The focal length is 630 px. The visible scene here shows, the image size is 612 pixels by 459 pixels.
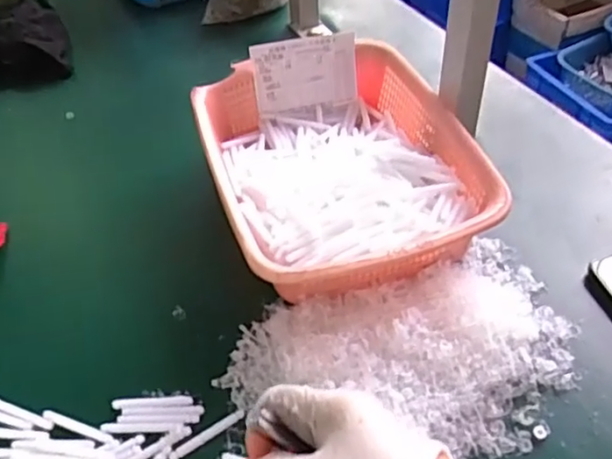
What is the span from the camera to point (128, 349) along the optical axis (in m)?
0.506

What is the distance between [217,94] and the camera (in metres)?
0.635

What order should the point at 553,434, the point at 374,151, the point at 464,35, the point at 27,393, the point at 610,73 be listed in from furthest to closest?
the point at 610,73 > the point at 374,151 > the point at 464,35 > the point at 27,393 > the point at 553,434

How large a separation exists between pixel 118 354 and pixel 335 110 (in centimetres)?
33.4

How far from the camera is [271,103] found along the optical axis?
65.9 cm

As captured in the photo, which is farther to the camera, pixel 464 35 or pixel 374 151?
pixel 374 151

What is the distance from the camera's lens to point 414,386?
0.439m

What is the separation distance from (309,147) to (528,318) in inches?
10.41

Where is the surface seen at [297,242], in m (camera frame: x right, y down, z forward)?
(-0.007, 0.010, 0.502)

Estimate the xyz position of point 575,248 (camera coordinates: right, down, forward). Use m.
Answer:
(0.234, 0.016, 0.546)

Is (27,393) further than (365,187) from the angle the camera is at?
No

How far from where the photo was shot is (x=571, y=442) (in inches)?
16.80

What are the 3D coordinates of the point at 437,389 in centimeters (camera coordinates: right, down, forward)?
(9.2, 11.2, 44.2)

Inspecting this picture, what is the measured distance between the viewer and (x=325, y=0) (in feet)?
2.966

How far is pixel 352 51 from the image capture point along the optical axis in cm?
64.7

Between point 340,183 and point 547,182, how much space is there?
0.673 ft

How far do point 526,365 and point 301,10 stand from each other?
1.793ft

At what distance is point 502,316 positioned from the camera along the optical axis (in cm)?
46.1

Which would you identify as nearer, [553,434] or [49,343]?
[553,434]

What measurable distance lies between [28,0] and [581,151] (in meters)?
0.720

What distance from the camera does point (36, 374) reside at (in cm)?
48.9

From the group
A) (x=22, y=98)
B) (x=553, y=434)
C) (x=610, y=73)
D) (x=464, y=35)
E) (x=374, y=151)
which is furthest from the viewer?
(x=610, y=73)

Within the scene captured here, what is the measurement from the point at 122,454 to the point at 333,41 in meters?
0.429
